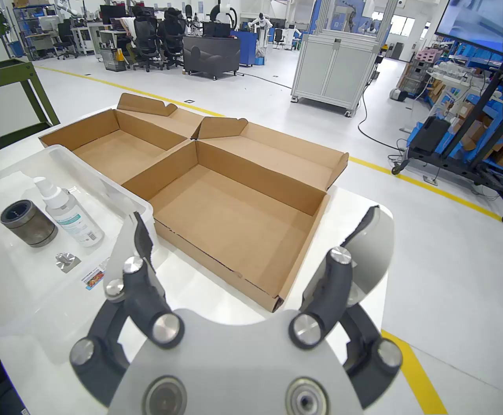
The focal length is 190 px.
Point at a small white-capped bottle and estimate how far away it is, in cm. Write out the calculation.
Location: (65, 209)
Edge pixels: (55, 220), (77, 200)
Span in the image = sqrt((77 - 55)^2 + (220 - 200)^2) = 30 px
Actual span: about 4.0 cm
Distance = focal length * actual span / span in the image = 190 * 4.0 / 30 = 25.3 cm
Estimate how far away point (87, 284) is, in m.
0.209
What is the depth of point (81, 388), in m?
0.186
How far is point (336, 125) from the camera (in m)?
2.163
